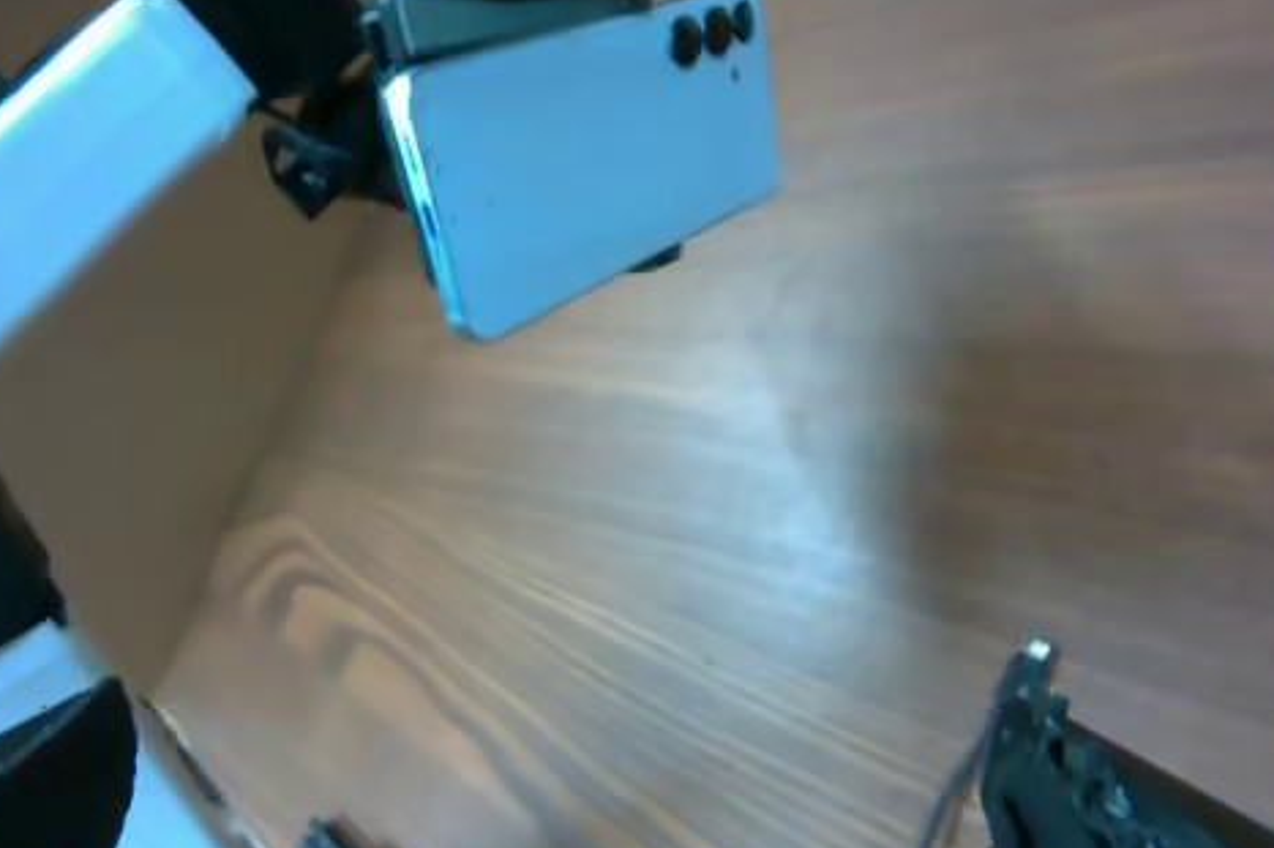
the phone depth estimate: 25 centimeters
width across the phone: 7 centimeters
